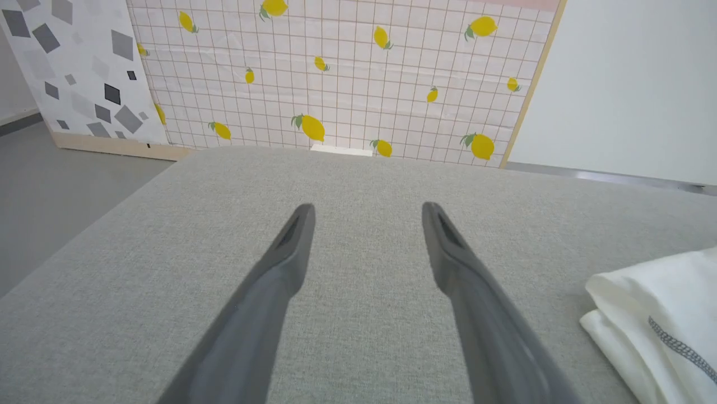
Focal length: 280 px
### Quick one: depth of point [652, 13] in millimetres?
814

### In this picture, how far from the camera is point [113, 341] in millimetres?
196

### As seen in the photo, which lies farther from the camera: point [372, 321] or point [575, 184]?
point [575, 184]

### the depth at point [440, 345] in millimetres?
202

### Along the viewing direction, how far away is point [99, 41] in millimetres?
862

### How much distance separates the camera from point [359, 37] in millimetres?
801

### Give an estimate of the distance between point [652, 13] and point [372, 321]. Report lengths in millimetres.
1306

